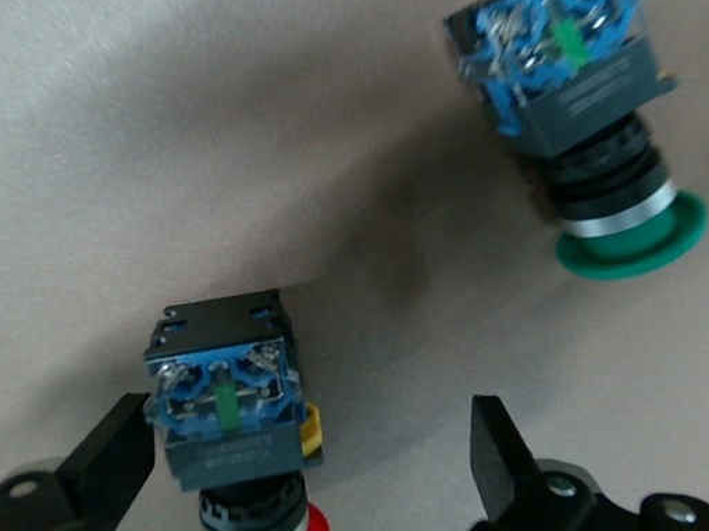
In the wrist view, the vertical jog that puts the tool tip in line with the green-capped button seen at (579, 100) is 89 millimetres up.
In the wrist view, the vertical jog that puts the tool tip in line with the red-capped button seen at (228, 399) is 19 millimetres up.
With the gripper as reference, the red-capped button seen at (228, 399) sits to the left.
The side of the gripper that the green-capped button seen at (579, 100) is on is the right.
